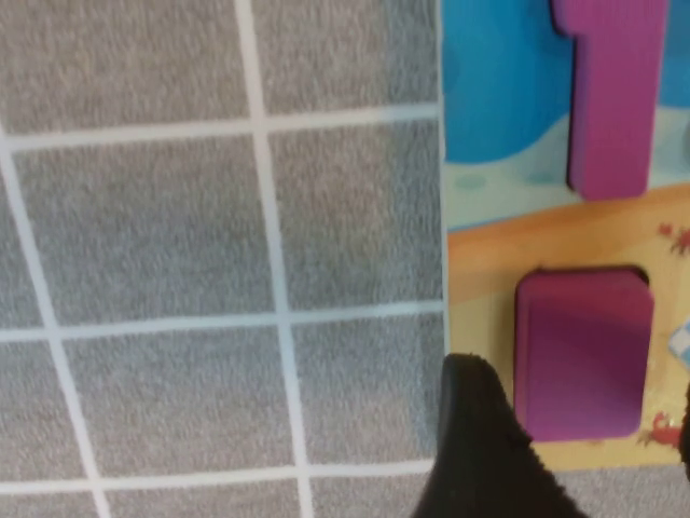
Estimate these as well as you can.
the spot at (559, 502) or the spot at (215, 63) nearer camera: The spot at (559, 502)
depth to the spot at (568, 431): 0.128 m
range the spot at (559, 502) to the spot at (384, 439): 0.081 m
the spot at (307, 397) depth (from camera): 0.142 m
